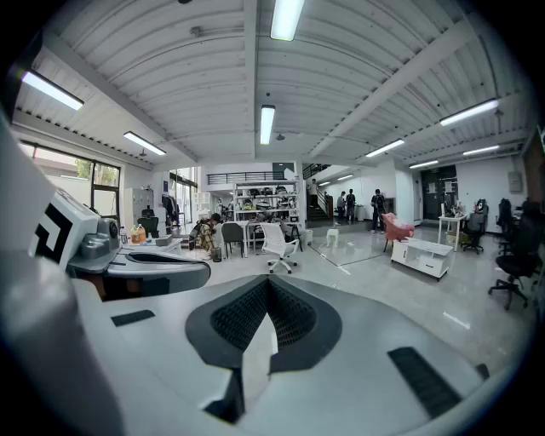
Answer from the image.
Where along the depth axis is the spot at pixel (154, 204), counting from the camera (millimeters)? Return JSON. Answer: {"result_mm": 3642}
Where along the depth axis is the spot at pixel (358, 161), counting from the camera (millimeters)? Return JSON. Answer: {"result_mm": 4212}
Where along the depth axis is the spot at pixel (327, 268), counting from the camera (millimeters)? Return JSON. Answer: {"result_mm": 2036}
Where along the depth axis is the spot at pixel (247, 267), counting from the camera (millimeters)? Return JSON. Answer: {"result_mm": 2279}
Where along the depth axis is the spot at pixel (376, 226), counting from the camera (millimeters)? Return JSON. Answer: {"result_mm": 4296}
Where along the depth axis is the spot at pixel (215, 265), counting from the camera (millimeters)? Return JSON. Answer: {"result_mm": 2365}
